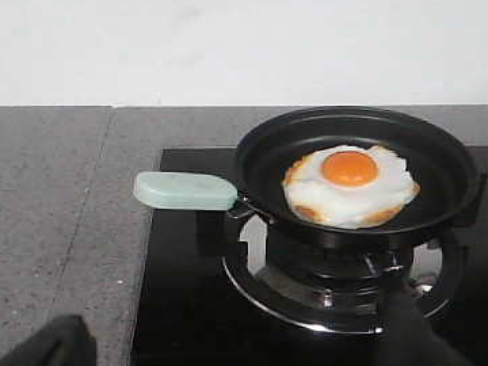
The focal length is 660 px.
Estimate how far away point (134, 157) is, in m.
0.631
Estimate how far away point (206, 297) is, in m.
0.468
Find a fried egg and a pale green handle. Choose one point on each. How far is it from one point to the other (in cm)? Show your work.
Fried egg: at (346, 186), depth: about 45.2 cm
Pale green handle: at (171, 190), depth: about 37.4 cm
Difference across the image: about 11.0 cm
Depth difference = 45.2 - 37.4 = 7.8 cm
Straight-line distance = sqrt(difference across the image^2 + depth difference^2) = sqrt(11.0^2 + 7.8^2) = 13.5 cm
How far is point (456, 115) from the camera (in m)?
0.709
